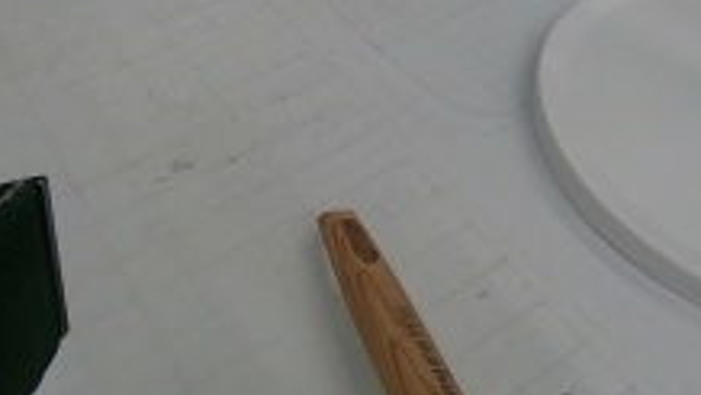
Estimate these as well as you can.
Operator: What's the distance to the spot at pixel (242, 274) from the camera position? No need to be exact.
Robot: 25 centimetres
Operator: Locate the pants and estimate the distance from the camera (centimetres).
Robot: I'd need a view that shows the pants, and this one doesn't.
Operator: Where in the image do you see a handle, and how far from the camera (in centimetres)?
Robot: (422, 380), 20 centimetres
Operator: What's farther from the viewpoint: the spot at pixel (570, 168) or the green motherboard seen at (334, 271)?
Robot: The camera can't see the green motherboard from here.
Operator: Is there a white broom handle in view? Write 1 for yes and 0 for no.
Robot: 0
